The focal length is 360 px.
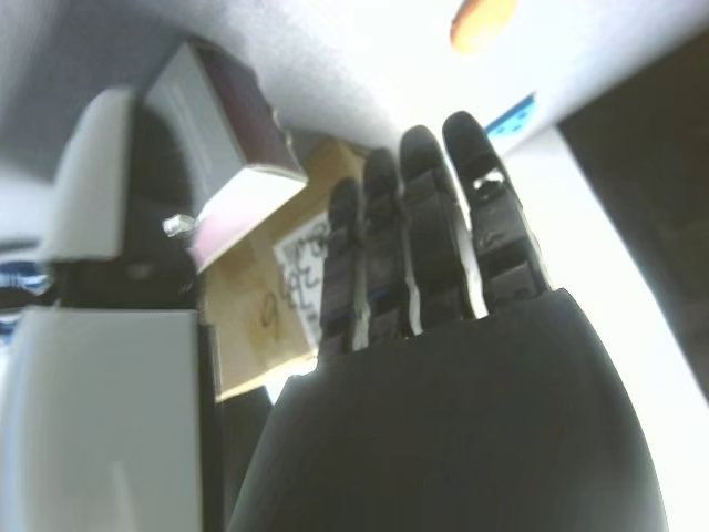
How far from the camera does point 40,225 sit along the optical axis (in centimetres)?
23.7

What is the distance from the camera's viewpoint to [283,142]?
0.604ft

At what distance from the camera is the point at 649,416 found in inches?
18.02

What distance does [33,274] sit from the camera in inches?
10.19

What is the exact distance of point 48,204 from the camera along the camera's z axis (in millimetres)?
225

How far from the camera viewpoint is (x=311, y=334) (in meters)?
0.31

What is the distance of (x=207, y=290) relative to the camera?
39.8cm
